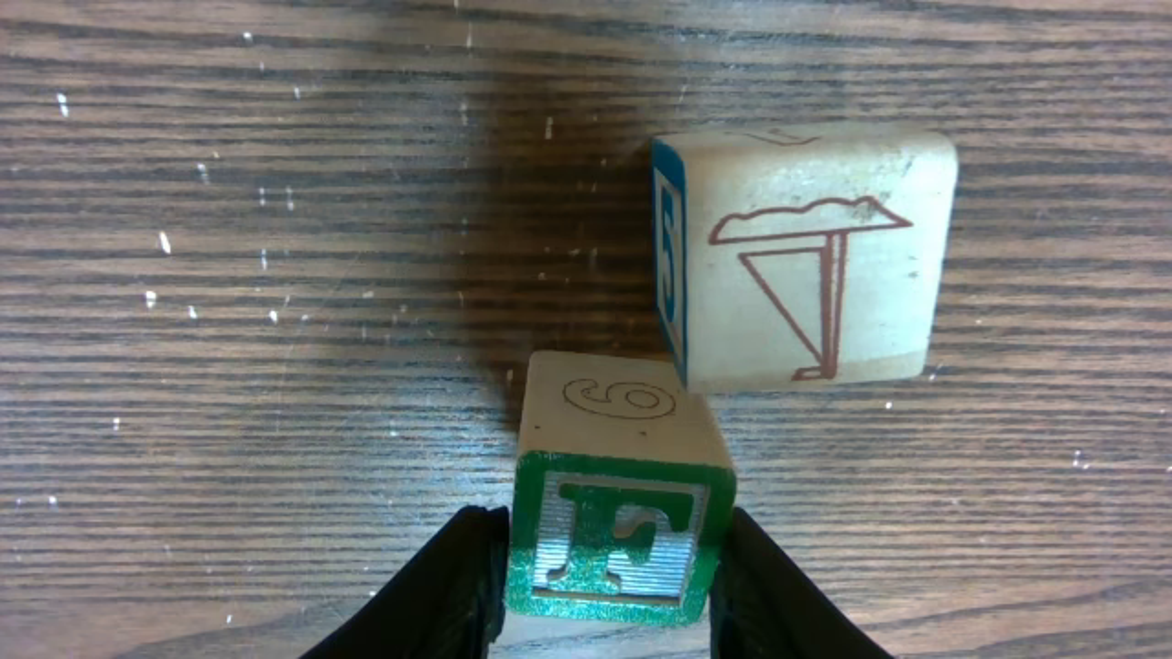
Would a ruler show the green-faced cube at (625,493) as wider than 0.013 metres?
Answer:
yep
How far off is the cream cube at (803,209) from whoever took this picture? Roughly is fine.
Answer:
0.07 metres
